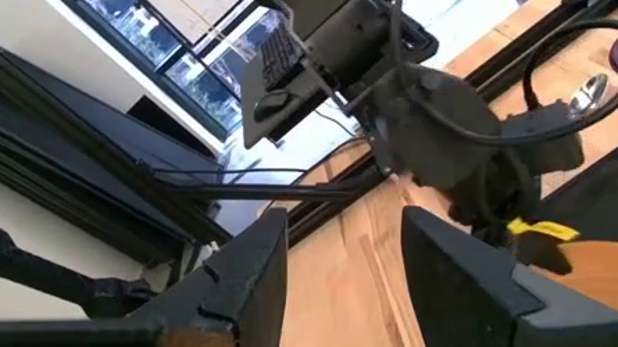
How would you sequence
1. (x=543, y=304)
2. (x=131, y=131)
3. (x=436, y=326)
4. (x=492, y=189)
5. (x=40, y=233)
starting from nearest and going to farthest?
(x=543, y=304), (x=436, y=326), (x=492, y=189), (x=40, y=233), (x=131, y=131)

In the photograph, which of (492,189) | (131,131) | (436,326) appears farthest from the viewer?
(131,131)

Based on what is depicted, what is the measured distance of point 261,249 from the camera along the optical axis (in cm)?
8.1

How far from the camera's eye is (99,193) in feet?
9.595

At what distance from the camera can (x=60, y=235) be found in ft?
9.838

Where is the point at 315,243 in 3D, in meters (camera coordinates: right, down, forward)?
(0.012, 0.118, 0.772)

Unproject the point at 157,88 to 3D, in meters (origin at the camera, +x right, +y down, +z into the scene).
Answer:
(-1.226, -0.695, 3.593)

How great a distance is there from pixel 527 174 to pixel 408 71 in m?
0.124

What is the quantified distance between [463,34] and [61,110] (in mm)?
2386

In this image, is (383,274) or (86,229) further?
(86,229)

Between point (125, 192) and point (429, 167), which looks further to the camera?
point (125, 192)

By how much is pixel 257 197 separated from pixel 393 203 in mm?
221

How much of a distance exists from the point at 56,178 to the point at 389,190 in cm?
273.9

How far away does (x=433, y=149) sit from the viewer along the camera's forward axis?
0.270 meters

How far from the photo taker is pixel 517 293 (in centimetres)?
6.6

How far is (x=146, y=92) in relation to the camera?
141.62 inches

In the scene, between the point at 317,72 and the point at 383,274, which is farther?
the point at 383,274

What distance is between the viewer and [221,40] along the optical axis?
325.3 cm

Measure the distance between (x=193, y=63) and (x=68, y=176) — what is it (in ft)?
4.096

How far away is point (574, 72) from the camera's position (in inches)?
24.28

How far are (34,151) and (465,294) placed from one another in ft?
10.320

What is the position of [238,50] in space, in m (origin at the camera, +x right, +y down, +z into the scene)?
(-0.526, -0.917, 3.292)

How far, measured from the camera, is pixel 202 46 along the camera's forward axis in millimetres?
3275
